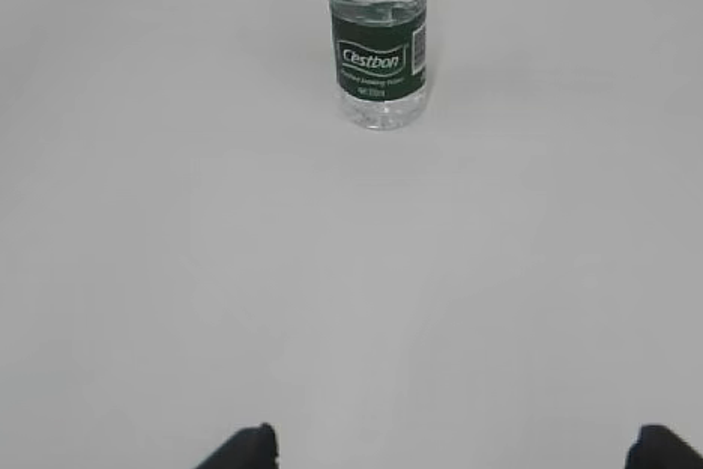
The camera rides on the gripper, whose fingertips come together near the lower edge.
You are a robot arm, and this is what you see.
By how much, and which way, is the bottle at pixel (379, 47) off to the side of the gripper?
Left by 0.034 metres

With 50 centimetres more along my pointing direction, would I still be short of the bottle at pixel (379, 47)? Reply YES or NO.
NO

